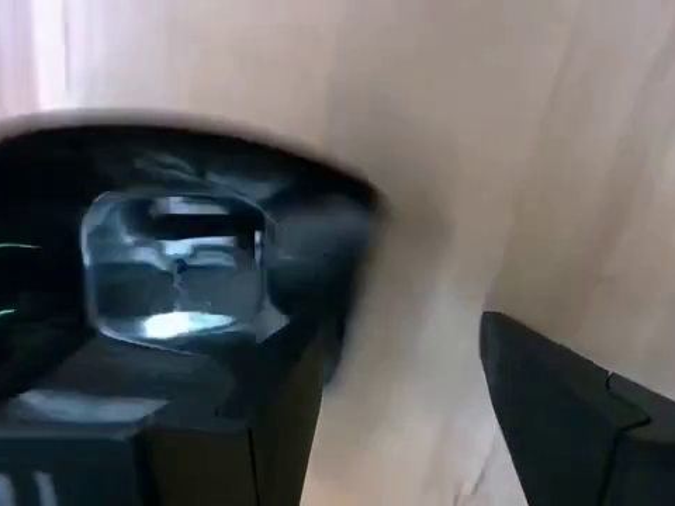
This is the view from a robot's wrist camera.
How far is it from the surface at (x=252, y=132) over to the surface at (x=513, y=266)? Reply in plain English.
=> Looks like 0.072 meters.
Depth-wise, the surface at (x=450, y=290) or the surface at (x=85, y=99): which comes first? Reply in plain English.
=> The surface at (x=450, y=290).
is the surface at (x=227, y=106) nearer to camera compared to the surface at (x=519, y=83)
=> no
